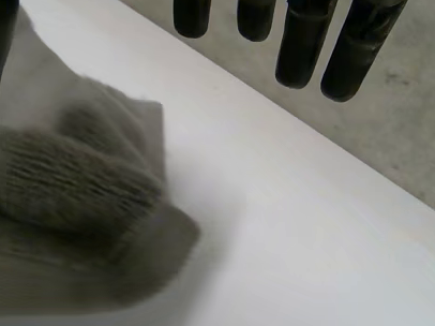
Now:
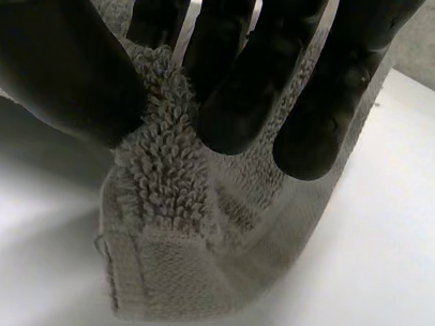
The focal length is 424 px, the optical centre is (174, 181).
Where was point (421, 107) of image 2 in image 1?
[190, 76]
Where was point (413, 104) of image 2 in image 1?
[182, 73]
